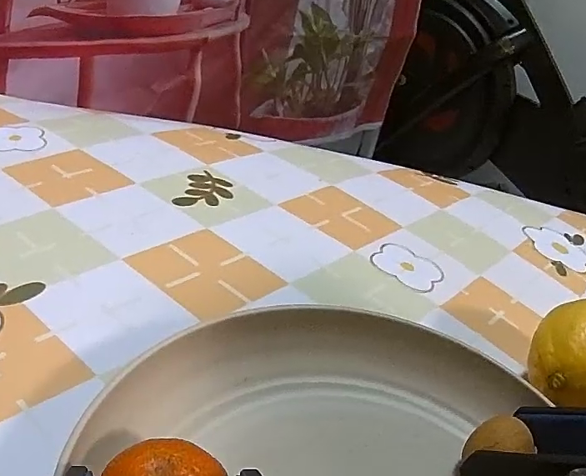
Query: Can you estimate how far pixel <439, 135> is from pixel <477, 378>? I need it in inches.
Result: They're about 49.5 inches apart.
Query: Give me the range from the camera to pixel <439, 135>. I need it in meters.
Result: About 1.425 meters from the camera.
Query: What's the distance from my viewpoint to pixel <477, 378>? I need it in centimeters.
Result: I'd estimate 23.5 centimeters.
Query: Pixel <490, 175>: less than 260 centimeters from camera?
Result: Yes
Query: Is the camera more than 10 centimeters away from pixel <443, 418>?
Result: Yes
